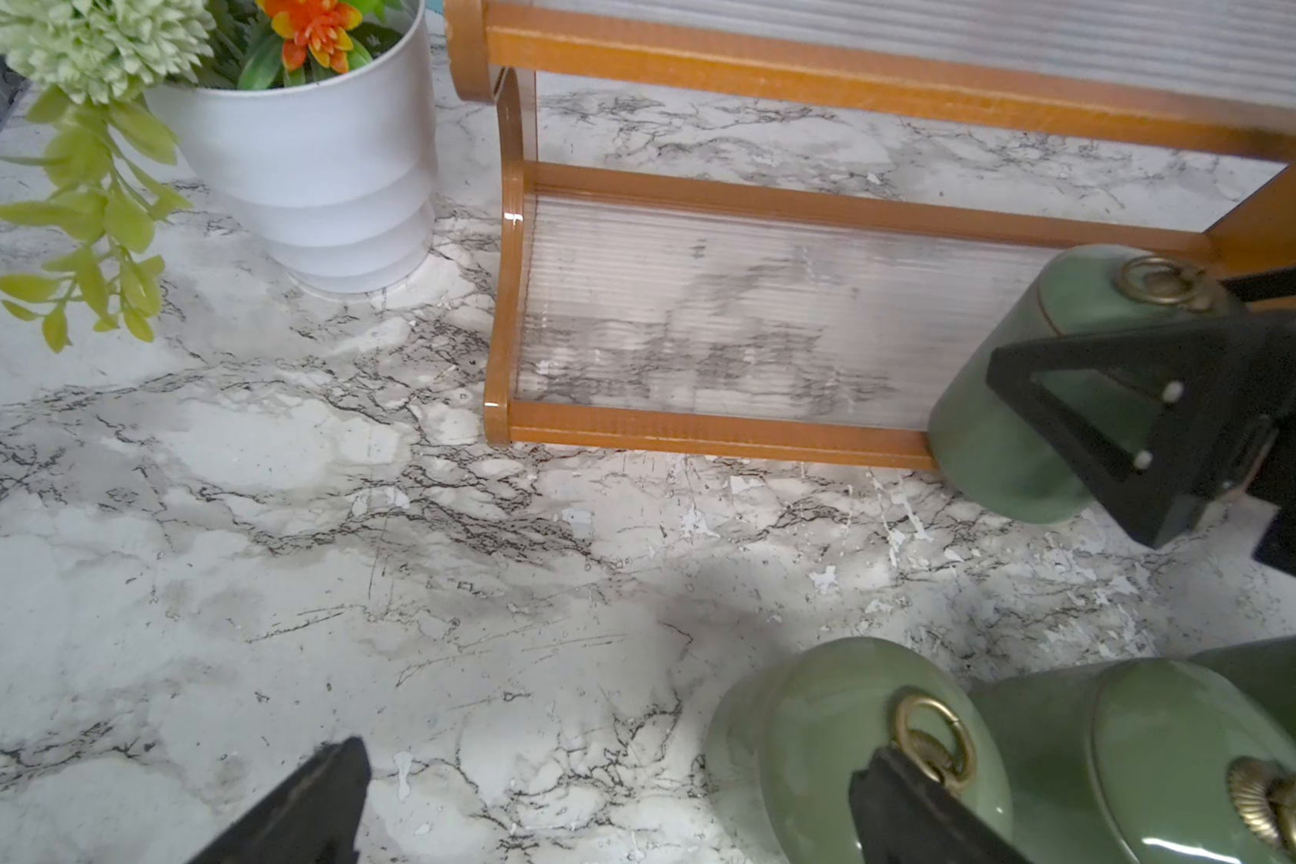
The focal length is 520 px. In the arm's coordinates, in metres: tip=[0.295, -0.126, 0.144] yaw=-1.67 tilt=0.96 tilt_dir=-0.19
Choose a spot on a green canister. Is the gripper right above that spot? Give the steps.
Green canister: pixel (801, 725)
Where the gripper would land: (566, 766)
Gap right in the image: about 0.064 m
Gap up in the image: about 0.009 m
Image right, in the arm's axes = (cos(yaw), sin(yaw)) = (cos(-1.67), sin(-1.67)) = (-0.099, -0.995)
Image up, in the arm's axes = (-sin(yaw), cos(yaw)) = (0.995, -0.099)
Move = gap right * image right + gap up * image up = 0.064 * (-0.099, -0.995) + 0.009 * (0.995, -0.099) = (0.003, -0.065) m
Goal = tip + move = (0.295, -0.126) + (0.003, -0.065) = (0.298, -0.191) m
Length of the move = sqrt(0.003^2 + (-0.065)^2) = 0.065 m
Lined up (within 0.02 m)? 0.065 >= 0.02, so no
